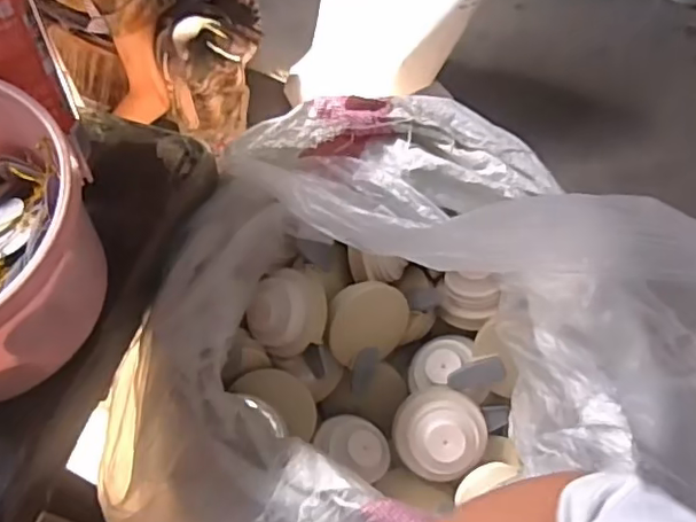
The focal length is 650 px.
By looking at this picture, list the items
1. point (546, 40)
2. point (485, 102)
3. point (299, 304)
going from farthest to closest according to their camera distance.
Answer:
point (546, 40), point (485, 102), point (299, 304)

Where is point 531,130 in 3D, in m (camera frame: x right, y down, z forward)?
(0.429, -0.303, 1.579)

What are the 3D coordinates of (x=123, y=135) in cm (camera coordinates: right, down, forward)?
(-20.9, -11.5, 60.8)

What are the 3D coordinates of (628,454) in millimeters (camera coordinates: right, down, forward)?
(199, 138, 462)

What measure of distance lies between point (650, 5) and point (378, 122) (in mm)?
1520

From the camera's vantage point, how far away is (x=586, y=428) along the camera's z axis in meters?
0.486

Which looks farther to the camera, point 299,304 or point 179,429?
point 299,304

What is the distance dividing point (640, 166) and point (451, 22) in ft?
1.763

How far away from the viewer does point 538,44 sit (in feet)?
5.762

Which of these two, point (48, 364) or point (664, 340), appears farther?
point (664, 340)

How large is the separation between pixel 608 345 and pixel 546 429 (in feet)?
0.276

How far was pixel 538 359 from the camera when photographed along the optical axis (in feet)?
1.758

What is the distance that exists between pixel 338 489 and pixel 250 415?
9.7cm

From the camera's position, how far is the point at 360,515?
45.2cm

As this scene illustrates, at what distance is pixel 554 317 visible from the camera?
0.545 meters

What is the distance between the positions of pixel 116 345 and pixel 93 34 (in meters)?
0.831

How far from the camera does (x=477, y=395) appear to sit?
24.69 inches

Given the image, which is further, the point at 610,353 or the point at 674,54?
the point at 674,54

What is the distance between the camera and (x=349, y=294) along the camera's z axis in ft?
2.010

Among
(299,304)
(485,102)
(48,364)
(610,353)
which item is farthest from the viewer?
(485,102)

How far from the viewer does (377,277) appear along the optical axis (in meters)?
0.656

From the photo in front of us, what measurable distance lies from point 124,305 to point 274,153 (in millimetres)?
200

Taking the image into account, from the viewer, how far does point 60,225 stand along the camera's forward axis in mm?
407
